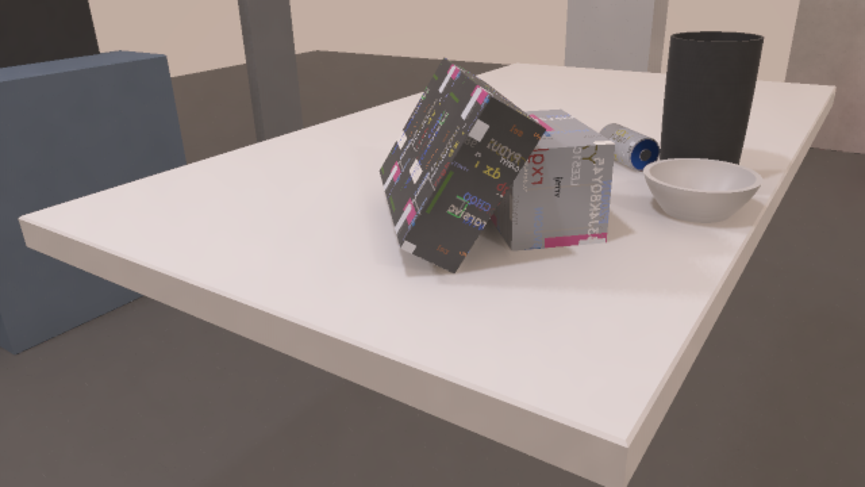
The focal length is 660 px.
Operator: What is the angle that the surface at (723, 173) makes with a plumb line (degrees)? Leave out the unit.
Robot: 25
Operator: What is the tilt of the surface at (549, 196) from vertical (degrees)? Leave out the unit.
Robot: 0
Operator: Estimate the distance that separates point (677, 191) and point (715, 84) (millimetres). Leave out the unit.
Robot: 108
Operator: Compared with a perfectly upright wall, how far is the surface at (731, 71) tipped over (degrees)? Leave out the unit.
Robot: 1
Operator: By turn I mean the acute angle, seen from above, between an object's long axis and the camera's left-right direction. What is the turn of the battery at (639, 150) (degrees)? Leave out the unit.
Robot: 74
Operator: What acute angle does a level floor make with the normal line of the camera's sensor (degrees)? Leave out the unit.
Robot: 24
